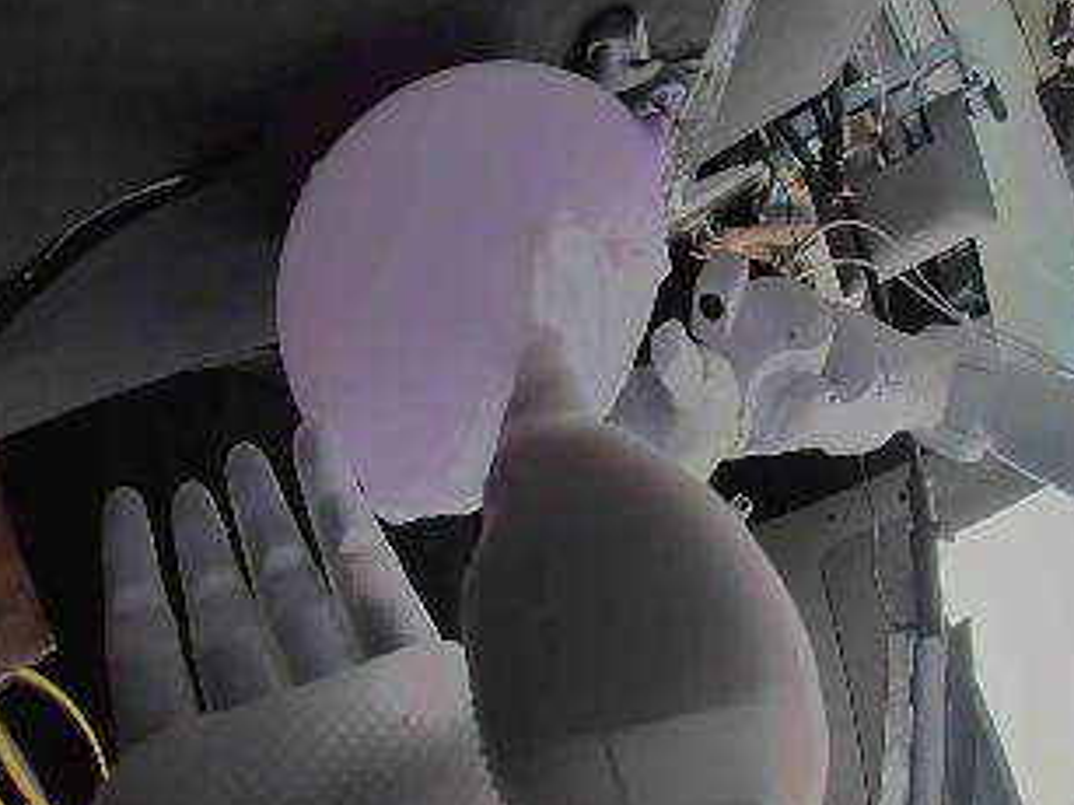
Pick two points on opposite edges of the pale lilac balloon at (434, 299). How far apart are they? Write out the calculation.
Real size: about 16.7 cm
Edge pixels: (298, 400), (656, 136)
Size in pixels = sqrt((656 - 298)^2 + (400 - 136)^2) = 445 px
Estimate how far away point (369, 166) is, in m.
0.157
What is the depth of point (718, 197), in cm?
134.0
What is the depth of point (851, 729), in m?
1.263
